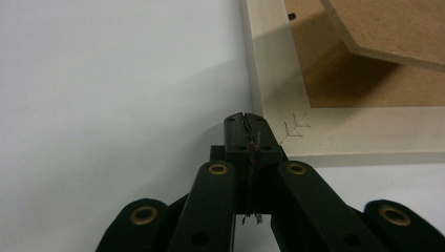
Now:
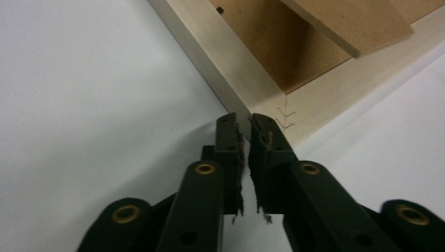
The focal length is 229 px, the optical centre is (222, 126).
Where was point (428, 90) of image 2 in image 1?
out of view
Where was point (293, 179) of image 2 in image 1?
on the gripper
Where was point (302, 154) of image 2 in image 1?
hidden
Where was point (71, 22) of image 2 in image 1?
[128, 79]
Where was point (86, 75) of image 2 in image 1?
[140, 136]
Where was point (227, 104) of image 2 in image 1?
hidden
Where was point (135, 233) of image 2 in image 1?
on the gripper
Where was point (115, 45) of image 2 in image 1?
[169, 102]
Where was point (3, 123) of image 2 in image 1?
[64, 191]
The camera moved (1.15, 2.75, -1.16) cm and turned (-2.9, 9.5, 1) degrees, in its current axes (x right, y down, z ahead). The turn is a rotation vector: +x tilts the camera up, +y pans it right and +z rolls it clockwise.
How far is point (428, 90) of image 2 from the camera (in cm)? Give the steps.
Same point in image 1: out of view, so can't triangulate
Depth ≈ 16.2 cm
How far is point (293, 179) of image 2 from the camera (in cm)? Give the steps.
Same point in image 1: it moves with the camera, so can't triangulate
Depth ≈ 6.8 cm
